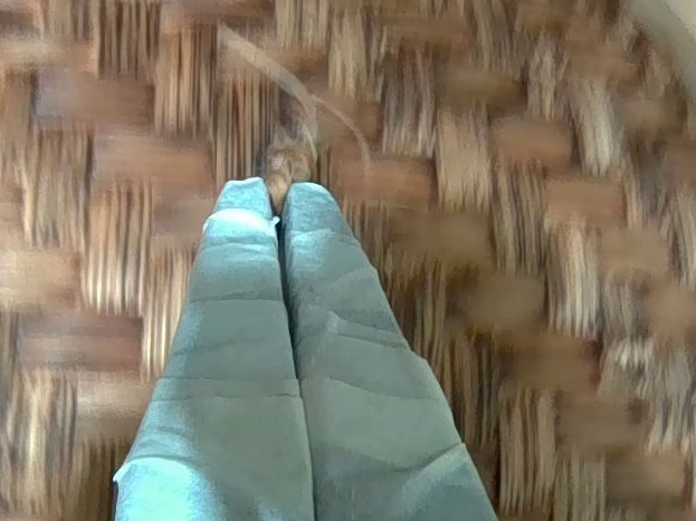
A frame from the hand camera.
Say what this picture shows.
Two gripper fingers wrapped in pale grey-green material are held over a brown woven surface, with some thin loose strands near their tips.
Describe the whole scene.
A brown woven surface, with strips crossing over and under each other, fills most of the view and looks somewhat blurred. Two tapering fingers wrapped in pale grey-green material reach up from the bottom edge, almost touching each other. A few thin, light strands stick out just beyond their tips, and a plain pale area shows in the top right corner.
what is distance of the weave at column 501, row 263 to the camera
I'd say 0.172 metres.
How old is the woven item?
Can't tell from a photo.
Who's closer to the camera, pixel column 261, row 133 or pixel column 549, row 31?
Pixel column 261, row 133 is nearer.
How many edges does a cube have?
Twelve.
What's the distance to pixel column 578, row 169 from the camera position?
It's about 0.186 metres away.
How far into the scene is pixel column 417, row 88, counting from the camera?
Maybe 0.176 metres.
